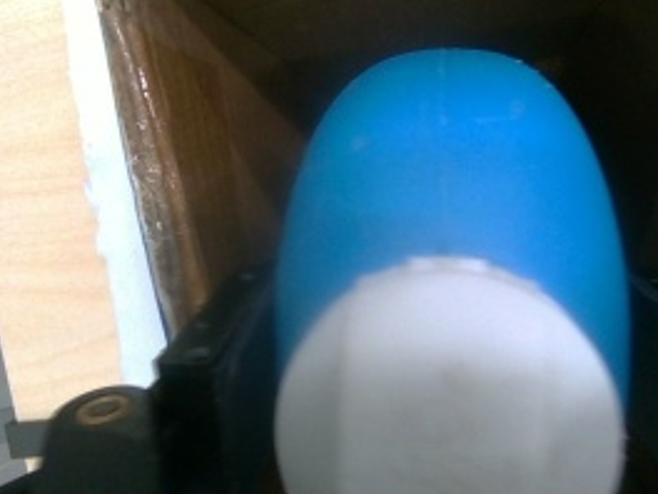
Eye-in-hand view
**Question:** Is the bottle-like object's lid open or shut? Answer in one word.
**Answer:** Shut

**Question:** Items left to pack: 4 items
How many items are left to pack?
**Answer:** There are 4 items left to pack.

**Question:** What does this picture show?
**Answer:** A blue bottle-like object with a round white end is seen close up, with black gripper parts around it and a brown box-like surface behind.

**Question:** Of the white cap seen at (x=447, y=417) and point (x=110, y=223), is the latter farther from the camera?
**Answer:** Yes

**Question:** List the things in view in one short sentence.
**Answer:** There is a blue bottle-like object with a white cap, black gripper parts, a shiny brown box-like surface and a light wood-grained surface.

